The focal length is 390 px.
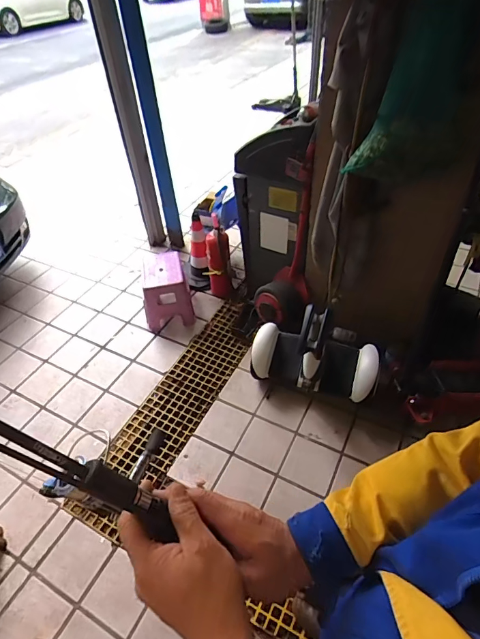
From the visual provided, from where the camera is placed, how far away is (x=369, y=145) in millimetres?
1203

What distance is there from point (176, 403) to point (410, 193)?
133.4 cm

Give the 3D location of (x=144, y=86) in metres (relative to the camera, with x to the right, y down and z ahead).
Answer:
(-0.544, -1.322, 2.205)

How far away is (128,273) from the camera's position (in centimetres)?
256.4

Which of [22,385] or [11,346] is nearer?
[22,385]

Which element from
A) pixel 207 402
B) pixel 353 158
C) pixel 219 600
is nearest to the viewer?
pixel 219 600

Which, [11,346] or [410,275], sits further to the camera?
[11,346]

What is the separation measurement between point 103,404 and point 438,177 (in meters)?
1.711

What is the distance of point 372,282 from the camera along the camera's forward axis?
173.4 cm

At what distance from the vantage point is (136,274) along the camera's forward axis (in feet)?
8.298

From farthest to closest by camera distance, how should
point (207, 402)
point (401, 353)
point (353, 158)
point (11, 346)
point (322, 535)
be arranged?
point (11, 346), point (207, 402), point (401, 353), point (353, 158), point (322, 535)

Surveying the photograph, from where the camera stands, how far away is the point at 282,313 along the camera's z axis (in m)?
1.902

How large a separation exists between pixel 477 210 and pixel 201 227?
4.710 feet

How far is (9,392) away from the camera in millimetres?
1953

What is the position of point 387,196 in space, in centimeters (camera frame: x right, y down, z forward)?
(53.7, -44.7, 141.2)

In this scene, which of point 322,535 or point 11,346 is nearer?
point 322,535

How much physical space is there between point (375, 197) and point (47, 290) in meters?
2.078

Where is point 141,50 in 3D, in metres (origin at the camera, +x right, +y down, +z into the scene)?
(-0.540, -1.478, 2.129)

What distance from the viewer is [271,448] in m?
1.671

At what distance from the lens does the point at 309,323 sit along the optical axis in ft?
4.804

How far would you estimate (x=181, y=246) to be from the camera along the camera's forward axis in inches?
107.78

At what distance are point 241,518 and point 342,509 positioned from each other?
10.4cm

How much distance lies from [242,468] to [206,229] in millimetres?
1421
